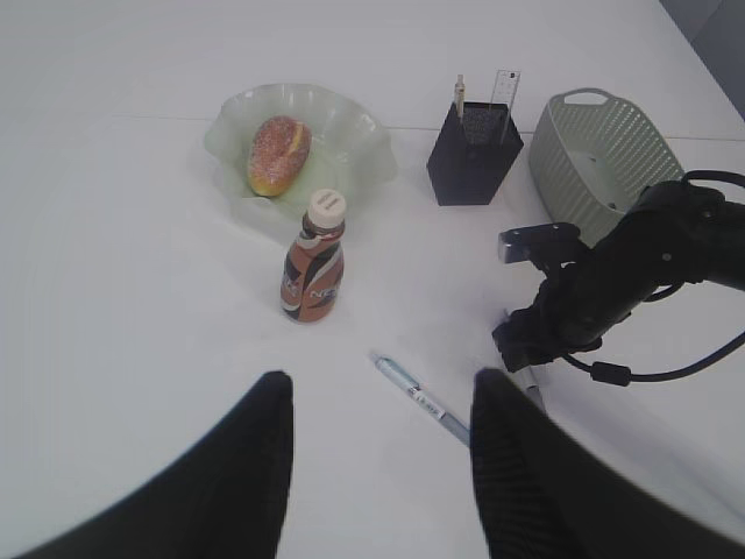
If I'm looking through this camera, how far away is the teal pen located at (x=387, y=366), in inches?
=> Its depth is about 22.7 inches.
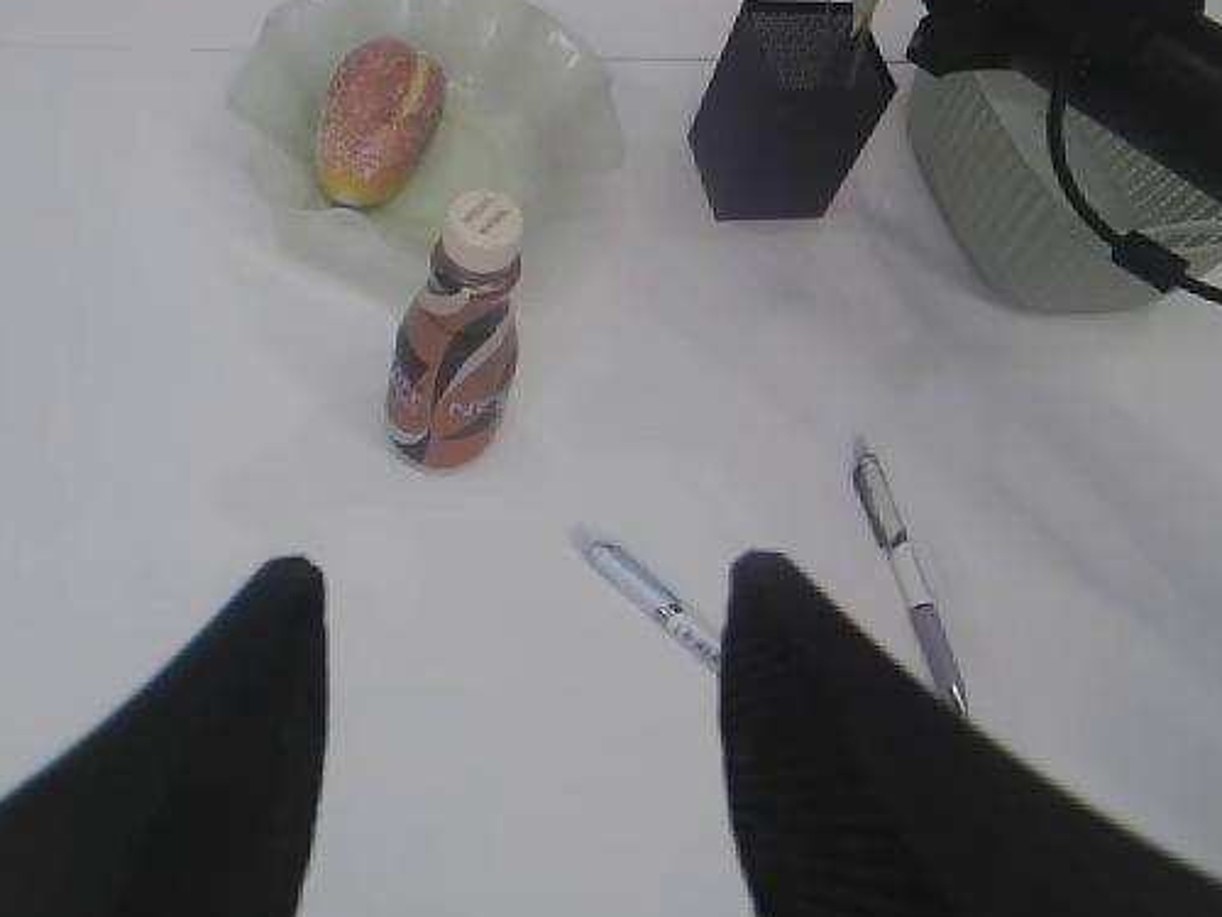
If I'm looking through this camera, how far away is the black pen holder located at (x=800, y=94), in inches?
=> Its depth is about 25.1 inches.
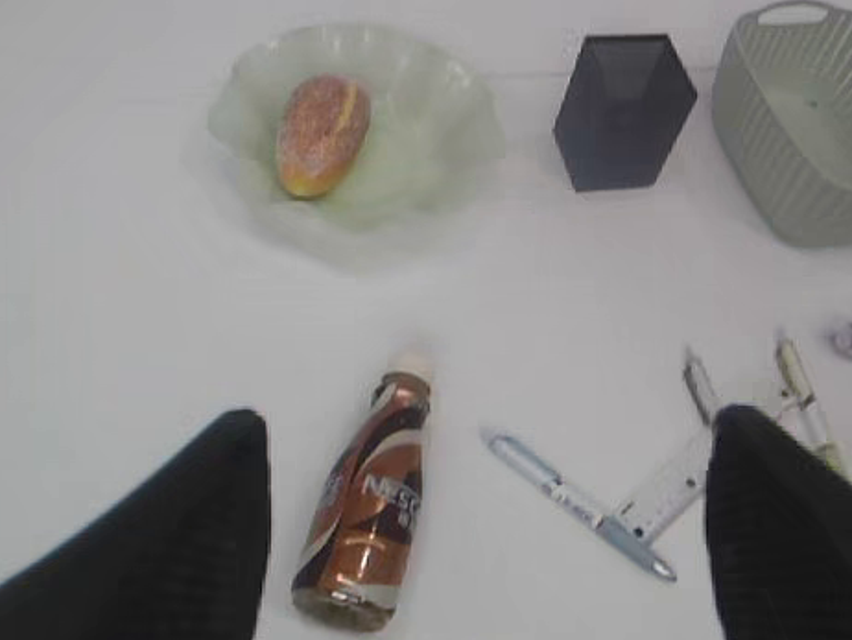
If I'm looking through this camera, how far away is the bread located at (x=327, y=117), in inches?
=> Its depth is about 26.3 inches.
